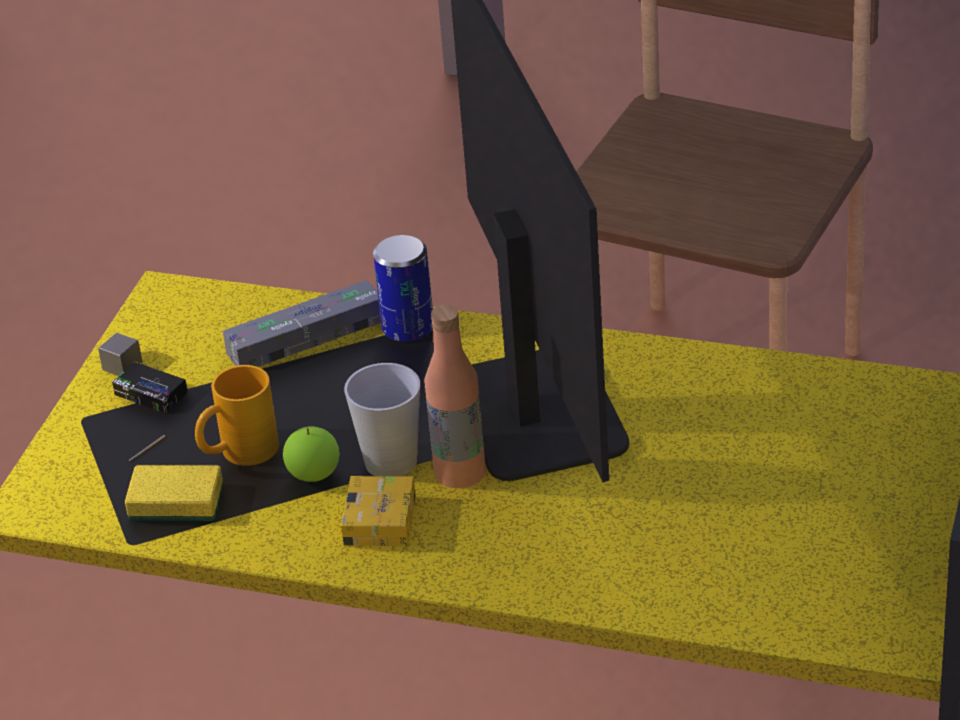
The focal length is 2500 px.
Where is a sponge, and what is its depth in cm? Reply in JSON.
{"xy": [174, 493], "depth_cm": 286.4}
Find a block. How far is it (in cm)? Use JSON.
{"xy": [119, 353], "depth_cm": 307.1}
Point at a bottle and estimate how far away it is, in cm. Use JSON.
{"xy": [453, 406], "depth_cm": 280.8}
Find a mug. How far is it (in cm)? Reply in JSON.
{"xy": [241, 416], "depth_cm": 289.5}
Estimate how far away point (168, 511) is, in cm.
286.2
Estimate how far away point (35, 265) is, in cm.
489.5
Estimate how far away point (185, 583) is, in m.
4.139
